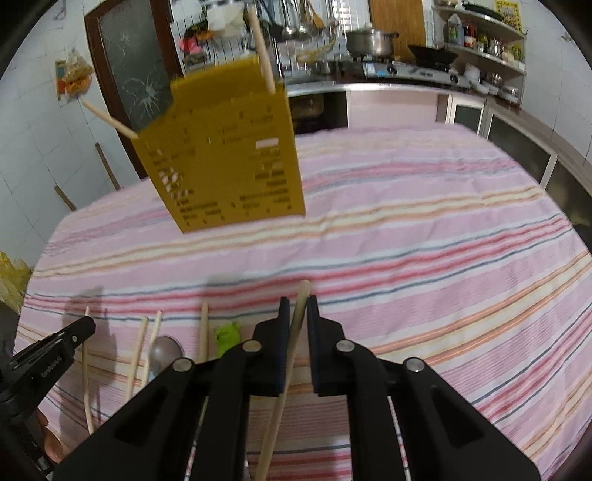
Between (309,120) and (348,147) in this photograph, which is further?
(309,120)

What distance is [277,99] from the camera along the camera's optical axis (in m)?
0.152

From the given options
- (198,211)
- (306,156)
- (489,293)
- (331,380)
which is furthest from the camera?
(306,156)

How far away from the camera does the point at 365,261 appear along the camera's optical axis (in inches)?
7.22

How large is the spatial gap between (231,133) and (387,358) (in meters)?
0.209

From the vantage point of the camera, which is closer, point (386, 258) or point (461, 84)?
point (386, 258)

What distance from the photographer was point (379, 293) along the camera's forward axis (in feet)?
0.533

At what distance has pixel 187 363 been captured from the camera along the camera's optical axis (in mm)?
60

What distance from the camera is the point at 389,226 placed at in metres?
0.205

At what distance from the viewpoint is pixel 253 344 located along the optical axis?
7.5 cm

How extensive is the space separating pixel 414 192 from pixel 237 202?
196 mm

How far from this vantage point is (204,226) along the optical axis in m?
0.245

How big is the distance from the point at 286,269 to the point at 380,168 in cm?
18.5

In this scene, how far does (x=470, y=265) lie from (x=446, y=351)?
0.275ft

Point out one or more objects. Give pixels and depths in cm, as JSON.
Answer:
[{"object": "desk", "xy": [425, 229], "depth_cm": 19.5}, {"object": "perforated yellow plastic utensil caddy", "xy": [229, 155], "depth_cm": 18.6}, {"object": "kitchen counter", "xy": [388, 80], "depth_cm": 77.8}]

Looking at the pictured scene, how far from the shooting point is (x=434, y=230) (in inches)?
7.59

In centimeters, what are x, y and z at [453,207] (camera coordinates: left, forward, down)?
(-17.5, 20.9, -4.0)

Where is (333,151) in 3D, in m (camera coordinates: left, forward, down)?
(-0.053, 0.309, -0.132)
